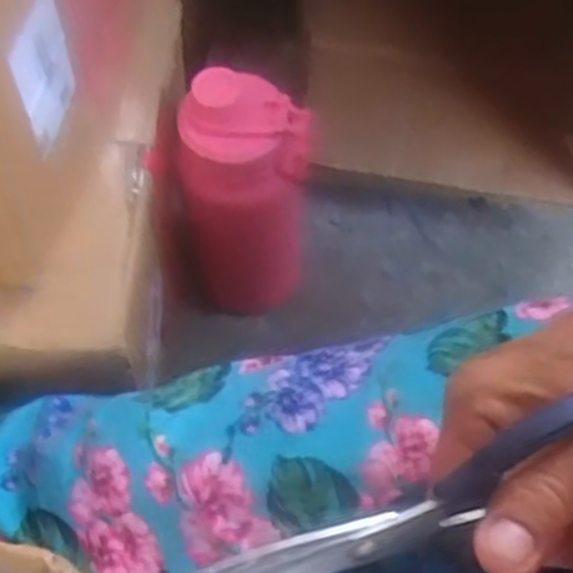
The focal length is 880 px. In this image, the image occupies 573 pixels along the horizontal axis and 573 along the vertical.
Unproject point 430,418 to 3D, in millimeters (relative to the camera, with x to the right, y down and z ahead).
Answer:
(61, 55, 388)

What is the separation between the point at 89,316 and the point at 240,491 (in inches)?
5.58

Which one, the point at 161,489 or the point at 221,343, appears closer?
the point at 161,489

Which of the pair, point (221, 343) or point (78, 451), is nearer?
point (78, 451)

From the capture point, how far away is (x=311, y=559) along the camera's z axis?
0.271m

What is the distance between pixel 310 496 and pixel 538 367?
13.1cm

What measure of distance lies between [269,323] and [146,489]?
0.316 metres

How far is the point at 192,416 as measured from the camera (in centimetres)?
40.6

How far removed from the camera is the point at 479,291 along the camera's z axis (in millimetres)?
712

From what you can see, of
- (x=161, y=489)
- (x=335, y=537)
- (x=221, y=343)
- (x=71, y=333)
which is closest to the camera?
(x=335, y=537)

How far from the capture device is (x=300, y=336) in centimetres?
70.3

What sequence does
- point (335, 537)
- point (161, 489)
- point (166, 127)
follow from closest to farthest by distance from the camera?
1. point (335, 537)
2. point (161, 489)
3. point (166, 127)

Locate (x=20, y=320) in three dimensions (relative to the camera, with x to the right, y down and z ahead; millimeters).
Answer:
(-142, 18, 470)

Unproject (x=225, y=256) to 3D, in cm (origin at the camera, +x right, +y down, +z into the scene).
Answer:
(-5.0, -2.5, 71.5)

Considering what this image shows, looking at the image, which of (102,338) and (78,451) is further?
(102,338)

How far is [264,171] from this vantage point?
543 mm

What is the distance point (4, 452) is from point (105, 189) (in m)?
0.157

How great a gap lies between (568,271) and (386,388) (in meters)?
0.380

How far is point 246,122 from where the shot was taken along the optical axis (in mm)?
521

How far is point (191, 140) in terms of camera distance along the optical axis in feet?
1.733

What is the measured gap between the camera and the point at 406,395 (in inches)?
15.66

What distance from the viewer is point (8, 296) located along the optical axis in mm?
472

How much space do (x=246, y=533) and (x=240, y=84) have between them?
25.9cm
